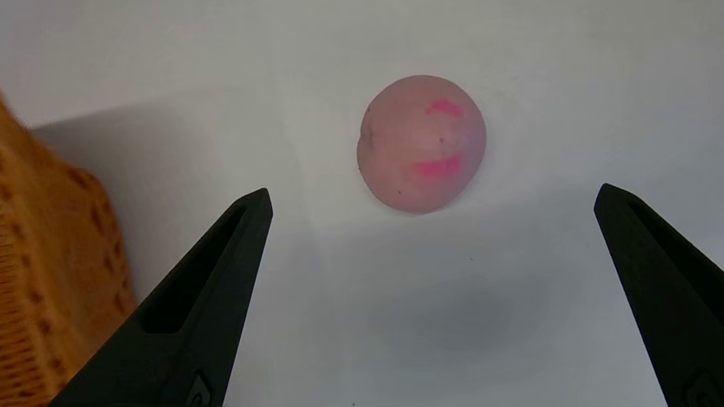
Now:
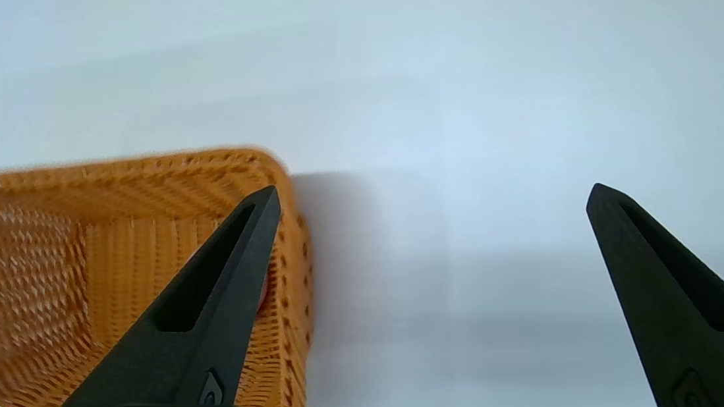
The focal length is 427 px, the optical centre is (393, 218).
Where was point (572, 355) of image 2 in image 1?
[470, 284]
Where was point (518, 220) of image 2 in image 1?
hidden
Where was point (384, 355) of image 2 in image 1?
[242, 337]
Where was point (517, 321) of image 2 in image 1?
[401, 258]
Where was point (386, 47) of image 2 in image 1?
out of view
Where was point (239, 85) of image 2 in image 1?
out of view
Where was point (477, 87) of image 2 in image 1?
out of view
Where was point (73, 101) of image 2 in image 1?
out of view
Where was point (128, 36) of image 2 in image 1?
out of view
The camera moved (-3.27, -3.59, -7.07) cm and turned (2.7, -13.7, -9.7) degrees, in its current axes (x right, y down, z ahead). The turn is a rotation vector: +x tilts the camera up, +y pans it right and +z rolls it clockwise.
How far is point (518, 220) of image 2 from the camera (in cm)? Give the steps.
In image 1: hidden, so can't triangulate
Depth by eye ≈ 31.6 cm
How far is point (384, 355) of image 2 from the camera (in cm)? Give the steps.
In image 1: (242, 337)
Lens distortion: small
Without the rotation = (242, 337) rotated by (-2.7, 13.7, 9.7) degrees = (330, 334)
Shift in x = 330 - 384 = -54 px
Pixels from centre = 330 - 393 = -63 px
Depth = (focal length × move right - pixels from centre × move ahead) / shift = (427 × (-3.27) - (-63) × (-7.07)) / (-54) = (-1396.29 - 445.41) / (-54) = -1841.7 / (-54) = 34.1 cm
